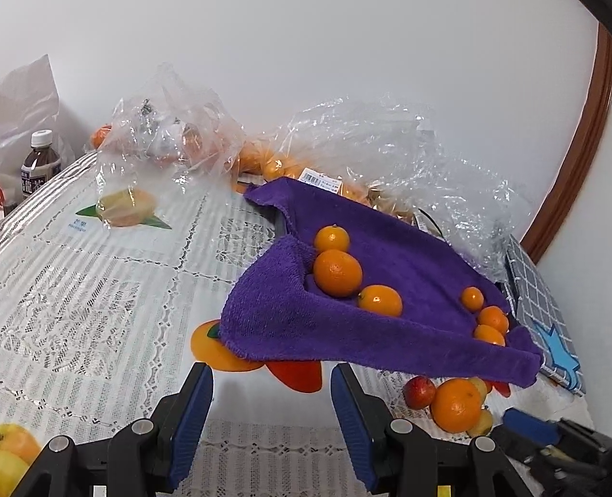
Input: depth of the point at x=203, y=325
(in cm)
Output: 16.5 centimetres.
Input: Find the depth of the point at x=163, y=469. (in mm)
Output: 52 millimetres.
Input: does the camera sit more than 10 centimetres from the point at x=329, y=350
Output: Yes.
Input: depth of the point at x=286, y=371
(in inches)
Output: 6.4 inches.
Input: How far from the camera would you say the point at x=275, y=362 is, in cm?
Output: 16.5 centimetres.
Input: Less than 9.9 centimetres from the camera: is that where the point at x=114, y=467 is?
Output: Yes.
